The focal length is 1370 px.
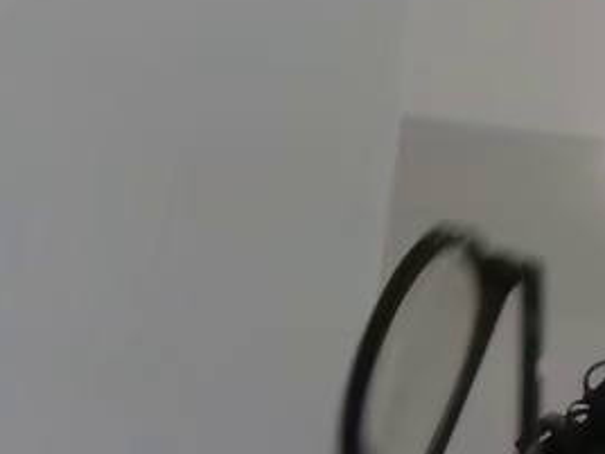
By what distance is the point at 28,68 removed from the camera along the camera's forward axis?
951mm

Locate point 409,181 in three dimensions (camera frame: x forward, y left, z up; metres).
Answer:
(2.045, -0.160, 0.067)

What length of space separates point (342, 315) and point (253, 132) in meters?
0.145

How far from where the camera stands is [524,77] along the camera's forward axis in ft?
6.907

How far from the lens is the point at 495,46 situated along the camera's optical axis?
213.3cm

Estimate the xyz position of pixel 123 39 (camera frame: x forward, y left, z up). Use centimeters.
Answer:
(96.7, 12.5, 13.0)

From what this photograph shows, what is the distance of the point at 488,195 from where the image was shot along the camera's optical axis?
2025 millimetres

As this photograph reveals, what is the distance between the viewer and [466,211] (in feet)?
6.625

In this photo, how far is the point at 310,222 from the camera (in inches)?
36.18

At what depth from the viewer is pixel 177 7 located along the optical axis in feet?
3.219

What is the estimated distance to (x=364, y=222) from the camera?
3.028ft

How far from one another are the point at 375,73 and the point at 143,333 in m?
0.253

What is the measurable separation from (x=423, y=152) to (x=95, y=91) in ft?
3.807

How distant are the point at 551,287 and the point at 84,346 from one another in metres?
1.189
